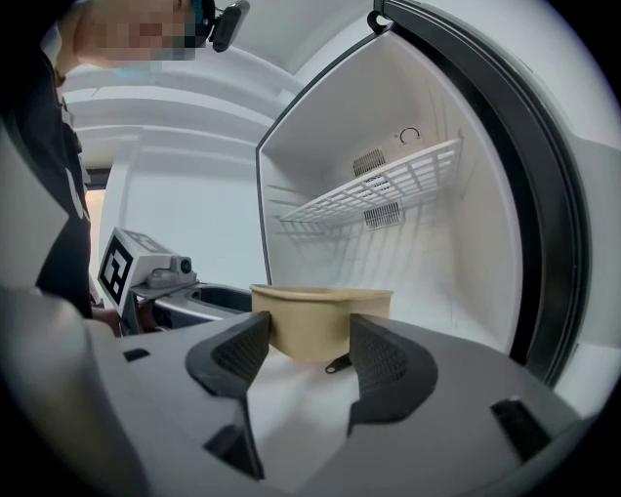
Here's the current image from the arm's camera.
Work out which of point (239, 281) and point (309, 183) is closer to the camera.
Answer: Point (309, 183)
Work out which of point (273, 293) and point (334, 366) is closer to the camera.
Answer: Point (273, 293)
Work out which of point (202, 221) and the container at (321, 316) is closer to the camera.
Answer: The container at (321, 316)
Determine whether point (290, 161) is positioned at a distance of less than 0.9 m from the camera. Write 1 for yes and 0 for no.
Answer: 1
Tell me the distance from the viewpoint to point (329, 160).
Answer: Roughly 0.412 m
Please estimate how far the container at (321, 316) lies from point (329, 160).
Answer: Roughly 0.457 m
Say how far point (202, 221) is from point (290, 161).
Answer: Roughly 0.603 m
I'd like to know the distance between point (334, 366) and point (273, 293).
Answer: Roughly 0.160 m
